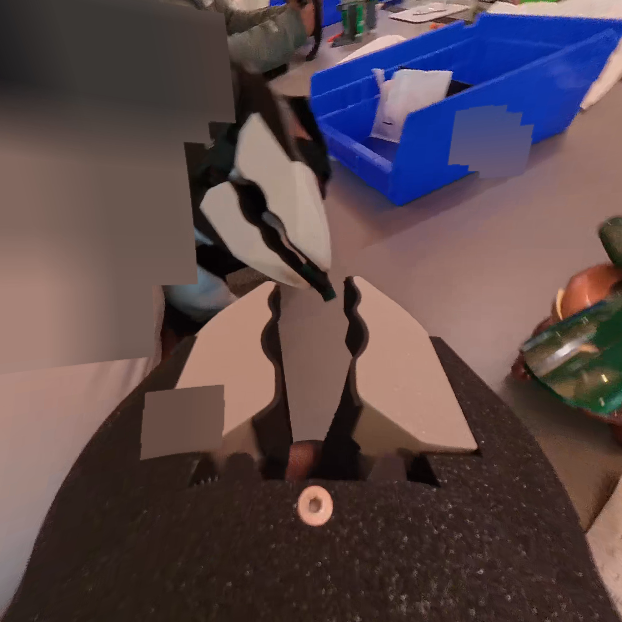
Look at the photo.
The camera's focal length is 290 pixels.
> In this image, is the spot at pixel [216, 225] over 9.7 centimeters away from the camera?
Yep
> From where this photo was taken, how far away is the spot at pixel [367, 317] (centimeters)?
About 10.1 centimeters
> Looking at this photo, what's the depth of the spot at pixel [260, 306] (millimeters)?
About 107 millimeters
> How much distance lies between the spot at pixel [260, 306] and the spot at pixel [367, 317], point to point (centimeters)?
About 3.9 centimeters
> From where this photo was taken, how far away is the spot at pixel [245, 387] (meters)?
About 0.076 meters
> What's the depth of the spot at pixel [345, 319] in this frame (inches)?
About 10.1 inches
